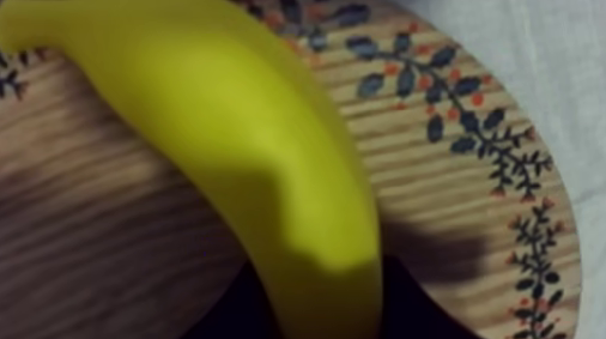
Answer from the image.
Relative to the camera, point (34, 149) sits at a depth of 12 centimeters.
The camera's distance to point (29, 159) comes out to 12 centimeters.
Measured point to point, point (34, 149) and point (97, 250) are 4 centimeters apart.
Point (150, 56) sits 8 centimeters from the camera.
Comparing how far point (278, 79) and point (82, 322) are from the camera, the nearer is point (278, 79).
The direct distance between point (224, 273) and point (82, 322) works out to 5 centimeters.
The Euclidean distance from point (150, 56) to point (29, 159) measures 7 centimeters.
The distance from the camera to point (224, 273) is 14 centimeters.
